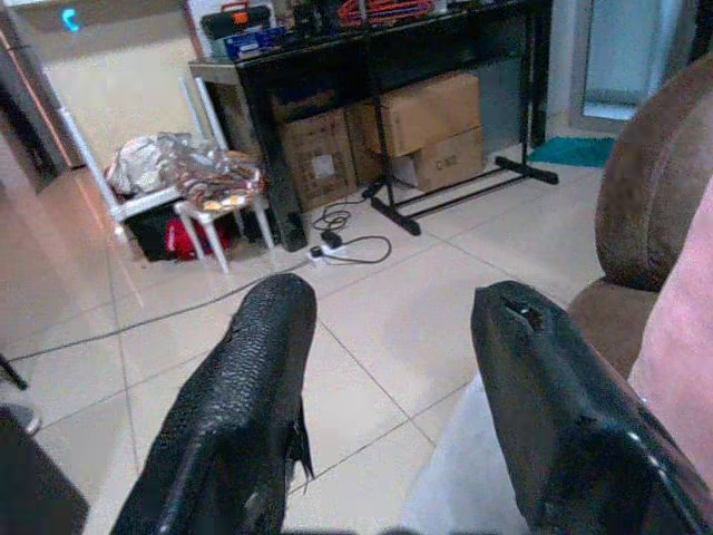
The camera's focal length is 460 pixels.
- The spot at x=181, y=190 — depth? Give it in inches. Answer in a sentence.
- The spot at x=181, y=190 lies at roughly 61.8 inches from the camera.
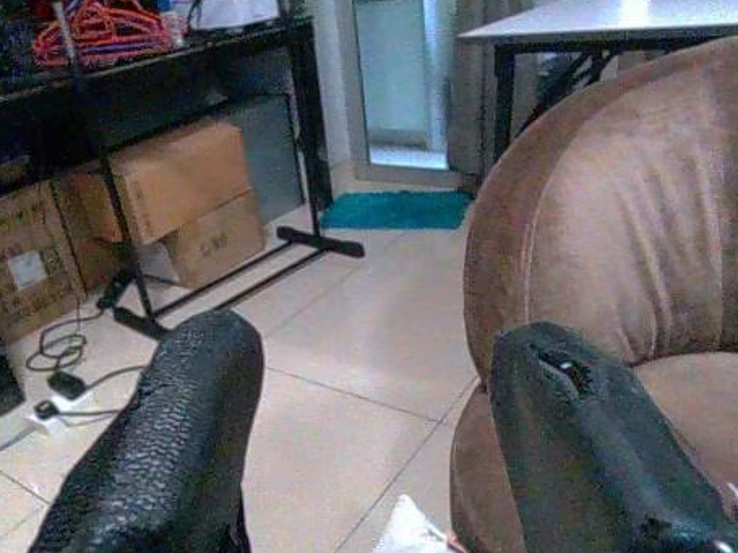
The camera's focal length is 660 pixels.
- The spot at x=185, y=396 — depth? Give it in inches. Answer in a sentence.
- The spot at x=185, y=396 lies at roughly 2.8 inches from the camera.
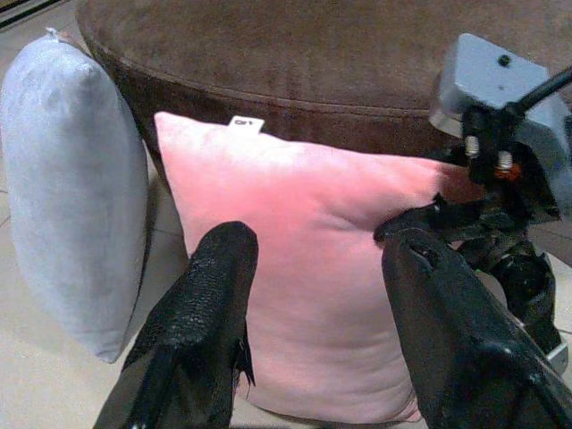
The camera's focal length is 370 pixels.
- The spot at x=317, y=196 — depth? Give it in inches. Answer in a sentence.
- The spot at x=317, y=196 lies at roughly 10.4 inches from the camera.
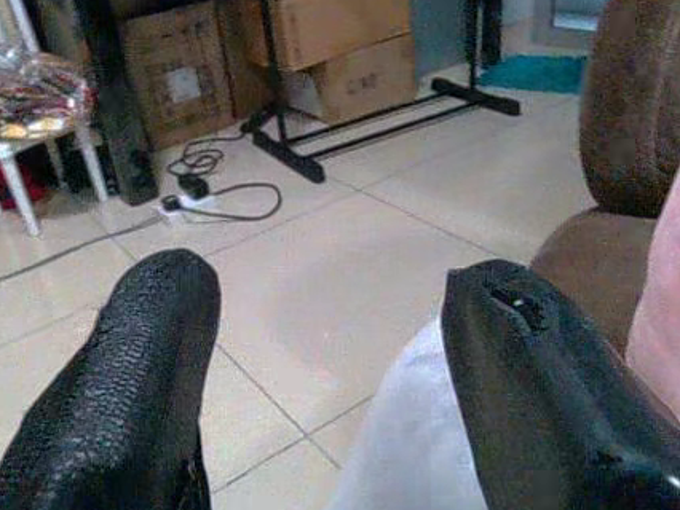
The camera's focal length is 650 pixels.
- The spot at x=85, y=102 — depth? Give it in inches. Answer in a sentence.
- The spot at x=85, y=102 lies at roughly 58.2 inches from the camera.
